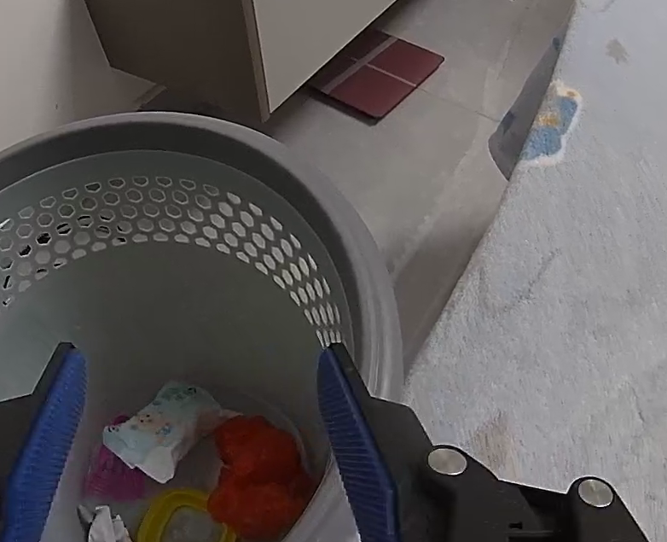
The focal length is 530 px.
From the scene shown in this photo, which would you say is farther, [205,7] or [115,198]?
[205,7]

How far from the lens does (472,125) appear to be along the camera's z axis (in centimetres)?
91.1

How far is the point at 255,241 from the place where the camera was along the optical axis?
0.28 m

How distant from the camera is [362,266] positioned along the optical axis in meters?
0.19

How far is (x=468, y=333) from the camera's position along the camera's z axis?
20.1 cm

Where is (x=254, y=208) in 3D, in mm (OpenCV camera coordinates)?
(-39, -31, 255)

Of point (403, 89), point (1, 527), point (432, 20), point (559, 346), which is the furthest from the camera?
point (432, 20)

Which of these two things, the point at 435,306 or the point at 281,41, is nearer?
the point at 281,41

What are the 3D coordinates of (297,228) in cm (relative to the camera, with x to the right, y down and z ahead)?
(-1.6, -1.9, 23.6)

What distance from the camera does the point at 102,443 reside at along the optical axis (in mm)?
348

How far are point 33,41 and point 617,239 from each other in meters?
0.72

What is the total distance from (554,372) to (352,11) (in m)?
0.67

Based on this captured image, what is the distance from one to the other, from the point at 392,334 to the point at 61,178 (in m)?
0.20

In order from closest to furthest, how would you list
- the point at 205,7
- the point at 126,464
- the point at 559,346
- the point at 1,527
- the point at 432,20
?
1. the point at 1,527
2. the point at 559,346
3. the point at 126,464
4. the point at 205,7
5. the point at 432,20

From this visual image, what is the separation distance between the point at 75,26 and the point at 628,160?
72.1cm

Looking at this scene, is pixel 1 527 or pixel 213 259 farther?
pixel 213 259

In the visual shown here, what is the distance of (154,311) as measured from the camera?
345mm

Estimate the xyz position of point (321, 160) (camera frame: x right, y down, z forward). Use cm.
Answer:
(-1.8, -18.3, 86.4)

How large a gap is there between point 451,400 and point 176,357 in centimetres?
24.8

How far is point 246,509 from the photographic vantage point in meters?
0.31

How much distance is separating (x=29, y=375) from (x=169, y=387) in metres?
0.11

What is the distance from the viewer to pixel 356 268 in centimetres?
19.0

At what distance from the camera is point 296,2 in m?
0.58
